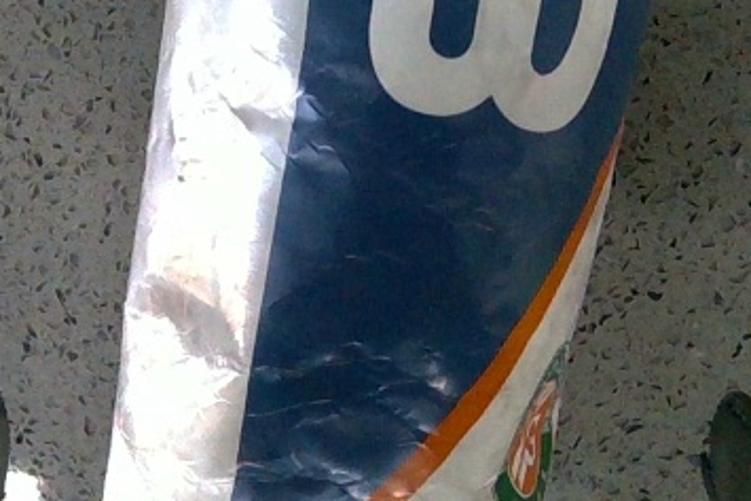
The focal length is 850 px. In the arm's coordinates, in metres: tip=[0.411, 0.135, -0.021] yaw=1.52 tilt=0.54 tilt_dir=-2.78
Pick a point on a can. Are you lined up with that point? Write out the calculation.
Can: pixel (400, 237)
Spot straight below the gripper: (340, 411)
Gap right in the picture ≈ 0.007 m
Gap up in the picture ≈ 0.021 m
Picture right, in the arm's axes = (cos(yaw), sin(yaw)) = (cos(1.52), sin(1.52)) = (0.051, 0.999)
Picture up, in the arm's axes = (-sin(yaw), cos(yaw)) = (-0.999, 0.051)
Move = gap right × picture right + gap up × picture up = 0.007 × (0.051, 0.999) + 0.021 × (-0.999, 0.051) = (-0.021, 0.008) m
Target = tip + move = (0.411, 0.135) + (-0.021, 0.008) = (0.390, 0.143) m
Length of the move = √((-0.021)² + 0.008²) = 0.022 m
Lined up (within 0.02 m)? 0.022 ≥ 0.02, so no
